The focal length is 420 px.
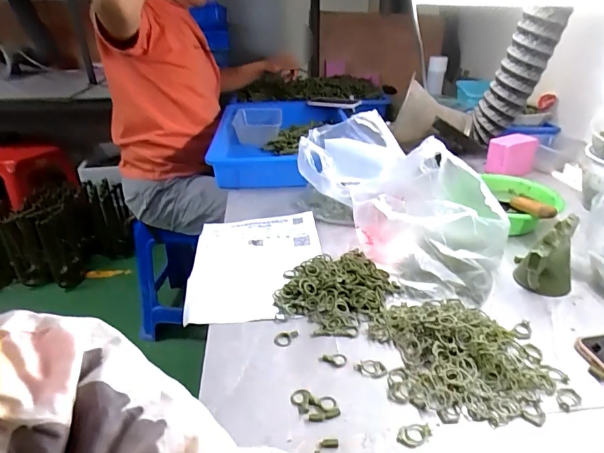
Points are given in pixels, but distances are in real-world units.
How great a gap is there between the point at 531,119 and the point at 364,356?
39.15 inches

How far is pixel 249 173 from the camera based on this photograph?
3.197 ft

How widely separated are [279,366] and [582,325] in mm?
410

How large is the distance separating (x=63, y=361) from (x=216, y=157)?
0.737 meters

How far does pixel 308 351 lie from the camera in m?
0.522

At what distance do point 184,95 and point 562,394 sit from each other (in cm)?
122.0

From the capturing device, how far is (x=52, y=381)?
0.824 feet

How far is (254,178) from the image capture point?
3.237 feet

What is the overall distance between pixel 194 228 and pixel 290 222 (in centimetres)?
57.8

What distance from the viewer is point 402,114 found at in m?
1.178

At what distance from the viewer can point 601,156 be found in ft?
2.609

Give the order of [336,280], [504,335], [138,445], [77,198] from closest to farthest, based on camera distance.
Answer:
[138,445] < [504,335] < [336,280] < [77,198]

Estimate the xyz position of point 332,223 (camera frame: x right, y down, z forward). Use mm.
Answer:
(59, -6, 822)

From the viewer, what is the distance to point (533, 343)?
52.9 centimetres

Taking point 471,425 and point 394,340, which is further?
point 394,340

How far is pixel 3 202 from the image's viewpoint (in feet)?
6.841

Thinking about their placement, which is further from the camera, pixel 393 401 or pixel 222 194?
pixel 222 194

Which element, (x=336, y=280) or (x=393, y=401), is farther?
(x=336, y=280)

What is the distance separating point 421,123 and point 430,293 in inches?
25.21

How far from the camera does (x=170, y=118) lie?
4.366ft

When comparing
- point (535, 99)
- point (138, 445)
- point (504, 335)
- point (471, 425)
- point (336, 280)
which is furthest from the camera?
point (535, 99)

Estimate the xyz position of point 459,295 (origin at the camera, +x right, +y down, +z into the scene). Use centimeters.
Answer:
(22.3, 9.7, 58.8)

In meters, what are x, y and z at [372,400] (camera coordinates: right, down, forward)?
(0.077, 0.189, 0.454)
